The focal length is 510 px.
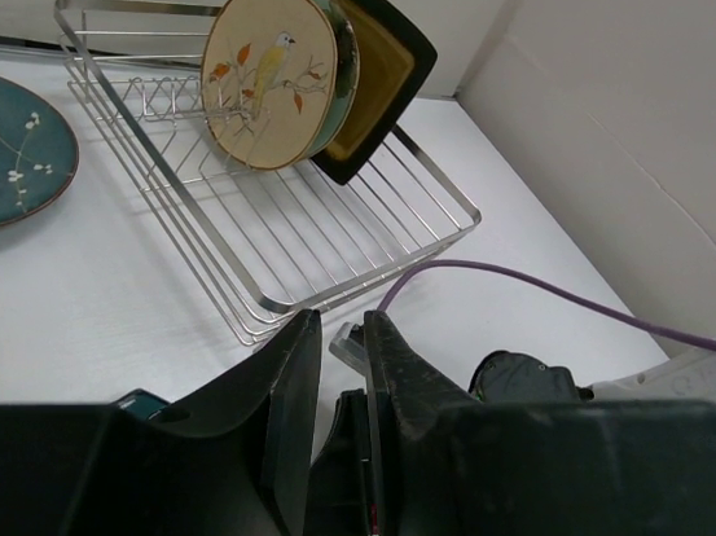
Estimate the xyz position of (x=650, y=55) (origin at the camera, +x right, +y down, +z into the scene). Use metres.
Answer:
(0.451, -0.328, 0.767)

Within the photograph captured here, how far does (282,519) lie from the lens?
0.086m

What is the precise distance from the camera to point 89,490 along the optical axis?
3.3 cm

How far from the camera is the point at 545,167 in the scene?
937mm

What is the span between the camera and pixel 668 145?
769mm

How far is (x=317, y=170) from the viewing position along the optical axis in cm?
66.9

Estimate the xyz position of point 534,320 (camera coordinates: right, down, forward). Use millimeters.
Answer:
(235, 70, 676)

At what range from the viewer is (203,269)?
0.495m

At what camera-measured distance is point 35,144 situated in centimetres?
48.1

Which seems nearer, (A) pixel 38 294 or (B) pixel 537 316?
(A) pixel 38 294

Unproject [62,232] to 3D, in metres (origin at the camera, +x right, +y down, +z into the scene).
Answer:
(-0.265, -0.032, 0.452)

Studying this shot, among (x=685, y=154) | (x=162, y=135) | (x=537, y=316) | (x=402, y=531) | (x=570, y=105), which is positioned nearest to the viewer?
(x=402, y=531)

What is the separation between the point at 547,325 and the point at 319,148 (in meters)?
0.385

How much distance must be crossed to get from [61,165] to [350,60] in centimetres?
29.9

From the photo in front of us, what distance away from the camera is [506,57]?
96.7 centimetres

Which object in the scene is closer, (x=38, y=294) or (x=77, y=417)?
(x=77, y=417)

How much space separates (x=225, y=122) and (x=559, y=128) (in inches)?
24.07

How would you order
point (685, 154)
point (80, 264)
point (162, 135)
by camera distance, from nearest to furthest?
point (80, 264)
point (162, 135)
point (685, 154)

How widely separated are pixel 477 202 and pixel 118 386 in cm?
58.8

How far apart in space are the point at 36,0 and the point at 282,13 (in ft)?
0.949

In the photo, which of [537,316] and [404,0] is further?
[404,0]

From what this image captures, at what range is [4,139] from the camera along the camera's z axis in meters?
0.474

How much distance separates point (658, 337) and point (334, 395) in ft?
1.957
